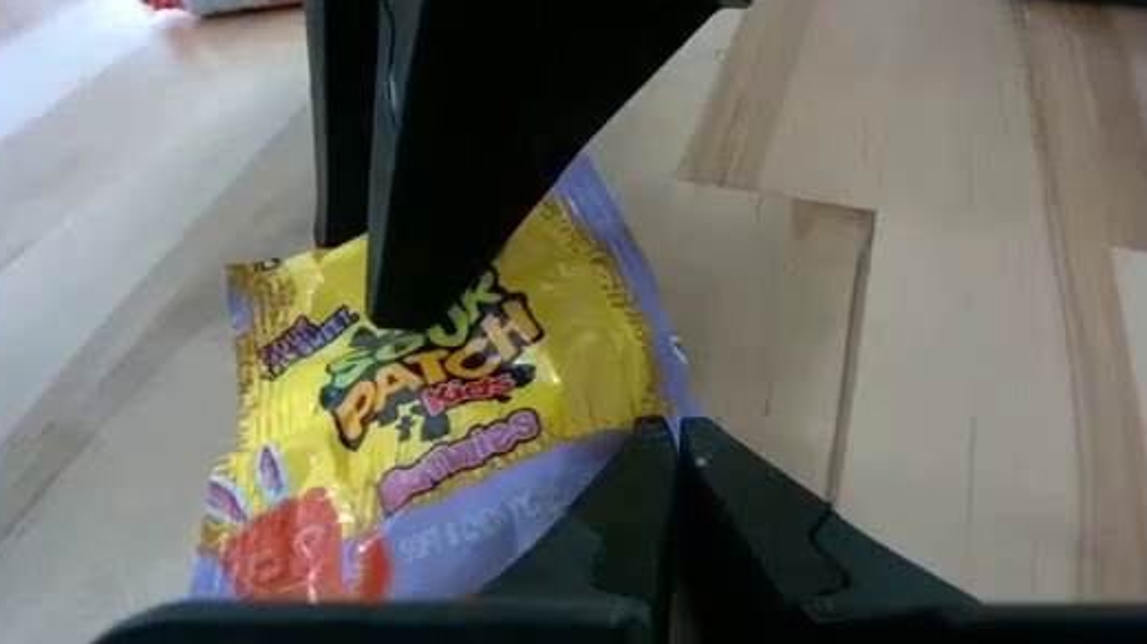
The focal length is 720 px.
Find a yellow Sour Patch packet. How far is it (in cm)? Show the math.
Location: (426, 437)
Endpoints: (218, 469), (669, 332)
Apparent size = √((669 − 218)² + (469 − 332)²) = 471 px
Actual size ≈ 7.7 cm
Depth = focal length × actual size / apparent size = 720 × 7.7 / 471 = 11.8 cm
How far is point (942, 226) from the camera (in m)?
0.14
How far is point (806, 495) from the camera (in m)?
0.08
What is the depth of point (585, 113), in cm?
11.2
